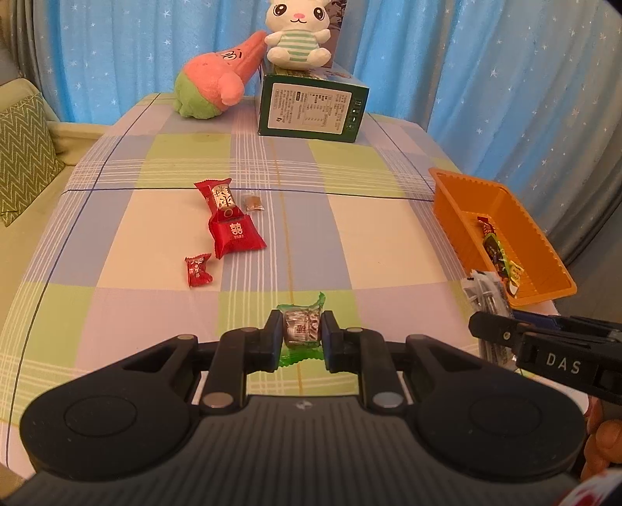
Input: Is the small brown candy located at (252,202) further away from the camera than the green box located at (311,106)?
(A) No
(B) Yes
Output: (A) No
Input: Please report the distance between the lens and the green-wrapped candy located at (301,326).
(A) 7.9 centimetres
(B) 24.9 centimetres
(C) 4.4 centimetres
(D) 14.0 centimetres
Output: (D) 14.0 centimetres
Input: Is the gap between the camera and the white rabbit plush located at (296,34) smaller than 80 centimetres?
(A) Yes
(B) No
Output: (A) Yes
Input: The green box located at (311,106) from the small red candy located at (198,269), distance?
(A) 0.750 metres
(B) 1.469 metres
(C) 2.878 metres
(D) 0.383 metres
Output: (D) 0.383 metres
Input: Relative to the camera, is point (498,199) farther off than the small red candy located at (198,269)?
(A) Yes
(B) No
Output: (A) Yes
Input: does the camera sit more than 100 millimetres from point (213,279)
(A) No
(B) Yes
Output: (B) Yes
